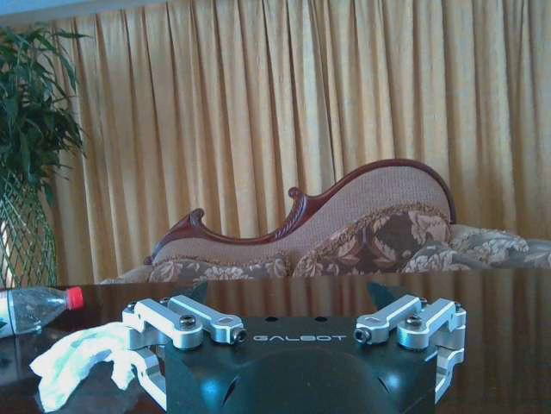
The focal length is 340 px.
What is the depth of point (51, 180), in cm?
252.6
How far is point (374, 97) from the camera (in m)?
2.238
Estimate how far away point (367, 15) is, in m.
2.218
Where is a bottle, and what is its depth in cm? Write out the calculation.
Pixel: (27, 310)
Endpoints: (36, 287), (43, 325)
Apparent span = sqrt((43 - 36)**2 + (325 - 287)**2) = 39 px
Real span ~ 5.5 cm
Depth = focal length * real span / apparent span = 340 * 5.5 / 39 = 47.9 cm
